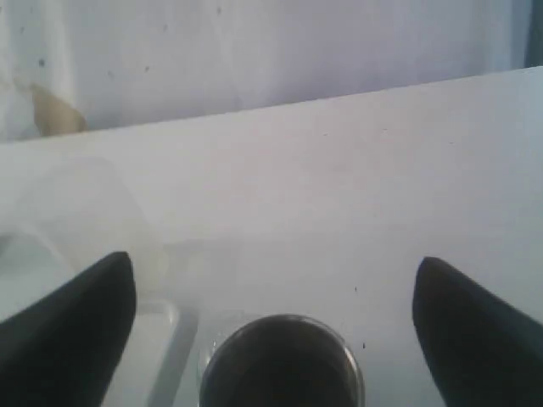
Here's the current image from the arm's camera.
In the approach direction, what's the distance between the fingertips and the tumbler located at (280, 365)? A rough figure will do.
~4 in
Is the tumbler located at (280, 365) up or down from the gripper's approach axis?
down
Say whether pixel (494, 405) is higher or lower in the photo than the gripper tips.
lower
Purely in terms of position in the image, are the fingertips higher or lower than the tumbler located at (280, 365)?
higher
